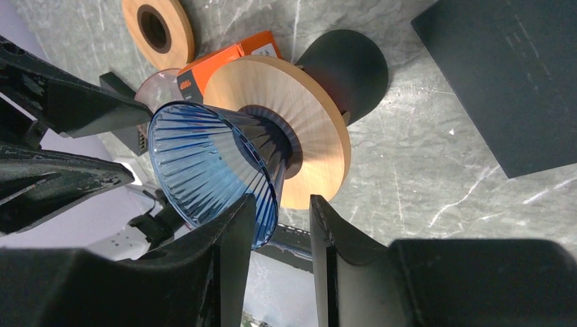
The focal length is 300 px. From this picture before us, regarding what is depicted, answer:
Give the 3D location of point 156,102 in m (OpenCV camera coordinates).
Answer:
(-0.177, -0.081, 0.397)

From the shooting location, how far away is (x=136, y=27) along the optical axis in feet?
1.33

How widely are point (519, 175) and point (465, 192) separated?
0.07 m

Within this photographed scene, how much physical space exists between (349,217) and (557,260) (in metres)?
0.41

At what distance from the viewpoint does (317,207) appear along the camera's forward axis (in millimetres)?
119

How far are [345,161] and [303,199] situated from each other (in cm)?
5.3

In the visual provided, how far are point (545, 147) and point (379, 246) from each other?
0.751 ft

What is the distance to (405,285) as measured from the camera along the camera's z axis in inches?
1.22

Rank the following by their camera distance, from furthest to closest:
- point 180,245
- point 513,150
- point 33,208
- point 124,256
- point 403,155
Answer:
point 124,256
point 403,155
point 513,150
point 33,208
point 180,245

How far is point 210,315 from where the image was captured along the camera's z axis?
69mm

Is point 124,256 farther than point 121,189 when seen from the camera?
No

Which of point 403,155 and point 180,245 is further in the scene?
point 403,155

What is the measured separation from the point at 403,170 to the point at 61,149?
80.7 centimetres

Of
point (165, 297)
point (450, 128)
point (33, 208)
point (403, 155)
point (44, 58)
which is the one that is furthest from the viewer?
point (44, 58)

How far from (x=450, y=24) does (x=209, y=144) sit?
19.2 cm

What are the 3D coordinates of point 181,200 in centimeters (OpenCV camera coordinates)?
(-7.2, 2.5, 20.1)

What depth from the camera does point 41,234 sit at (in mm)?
746

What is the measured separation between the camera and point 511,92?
21.4cm

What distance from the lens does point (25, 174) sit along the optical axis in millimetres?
162

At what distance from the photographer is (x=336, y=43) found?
271 millimetres

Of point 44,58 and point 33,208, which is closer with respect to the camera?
point 33,208

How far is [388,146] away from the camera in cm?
32.8

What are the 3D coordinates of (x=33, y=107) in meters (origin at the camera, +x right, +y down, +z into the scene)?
(-0.163, -0.036, 0.191)
